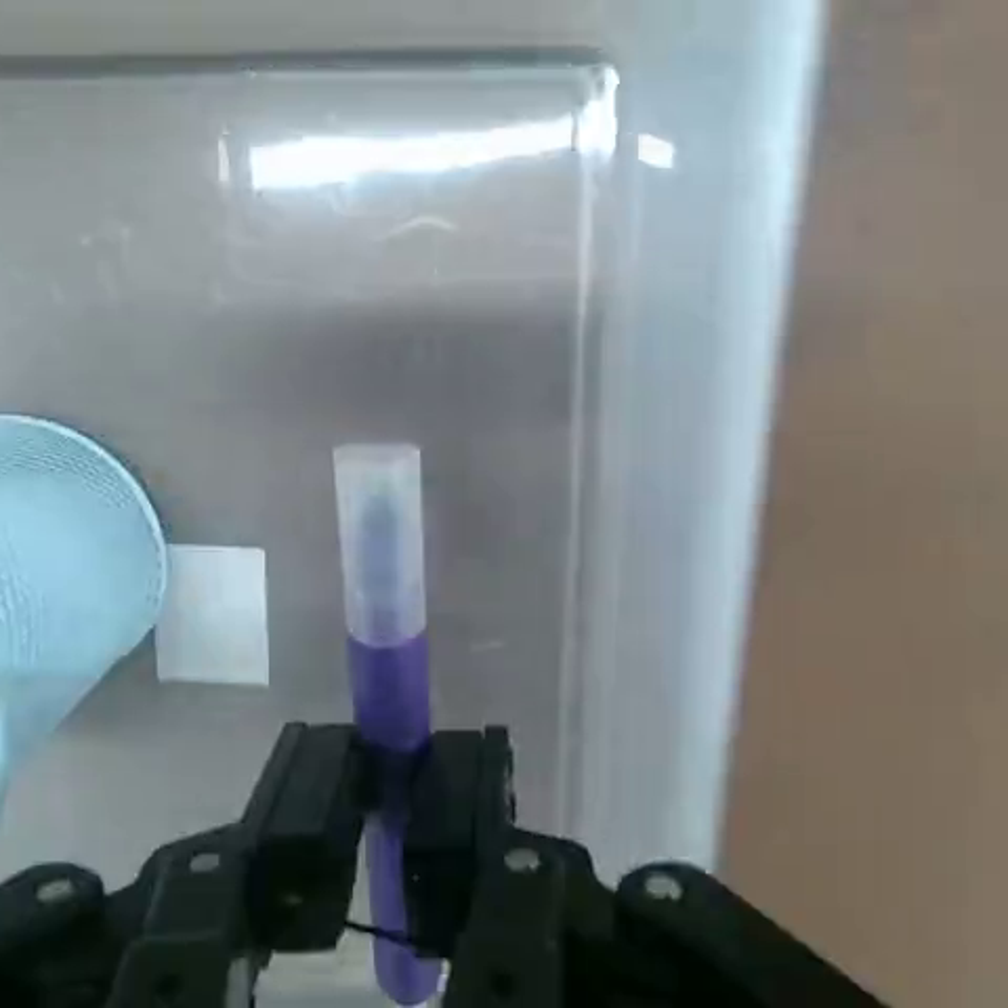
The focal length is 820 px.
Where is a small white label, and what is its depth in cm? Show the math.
Position in the image: (215, 614)
Edge pixels: (162, 614), (265, 614)
Apparent size = 265 - 162 = 103 px
True size ≈ 3.1 cm
Distance from the camera = focal length · true size / apparent size = 820 · 3.1 / 103 = 24.7 cm
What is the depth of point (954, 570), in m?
0.237
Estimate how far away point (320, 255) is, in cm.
21.4
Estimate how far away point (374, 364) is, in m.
0.222
